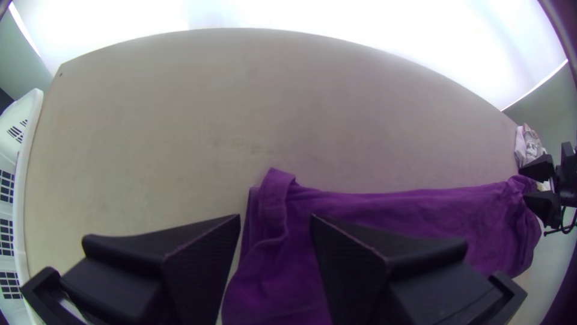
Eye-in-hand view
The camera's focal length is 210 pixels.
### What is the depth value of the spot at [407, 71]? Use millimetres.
The camera is 206 millimetres from the spot at [407, 71].

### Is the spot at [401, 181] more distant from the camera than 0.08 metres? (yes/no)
yes

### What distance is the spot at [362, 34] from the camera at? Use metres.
Depth: 0.222 metres.

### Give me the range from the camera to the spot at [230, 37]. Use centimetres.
It's 18.2 centimetres away.

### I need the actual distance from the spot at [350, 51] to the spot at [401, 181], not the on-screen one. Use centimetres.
roughly 15.1 centimetres

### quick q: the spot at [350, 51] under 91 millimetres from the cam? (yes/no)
no

